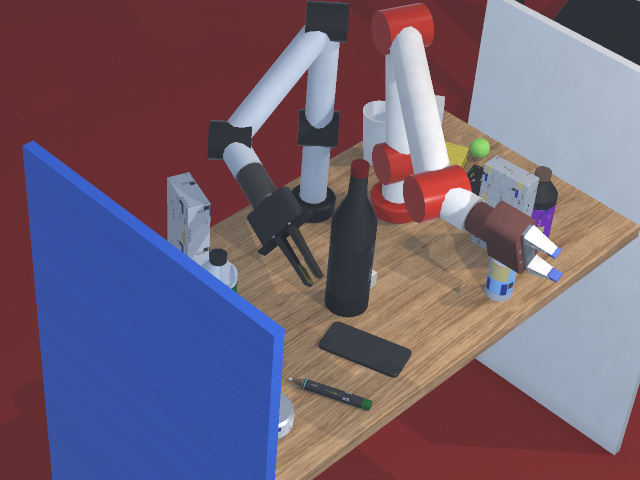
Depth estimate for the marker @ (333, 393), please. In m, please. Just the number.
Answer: 2.30
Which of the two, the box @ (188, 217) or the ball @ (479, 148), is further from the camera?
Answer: ball
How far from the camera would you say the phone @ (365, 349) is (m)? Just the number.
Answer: 2.39
